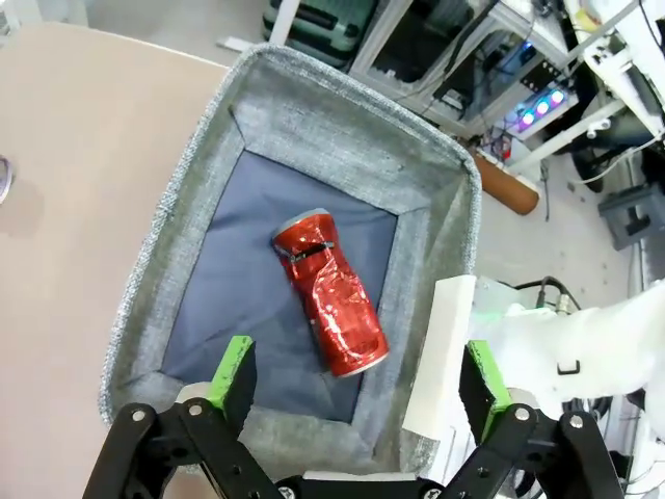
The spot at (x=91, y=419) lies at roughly 20.7 centimeters from the camera.
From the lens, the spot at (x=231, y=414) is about 10.7 centimeters away.
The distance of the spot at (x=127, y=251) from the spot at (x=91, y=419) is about 12.7 centimeters.
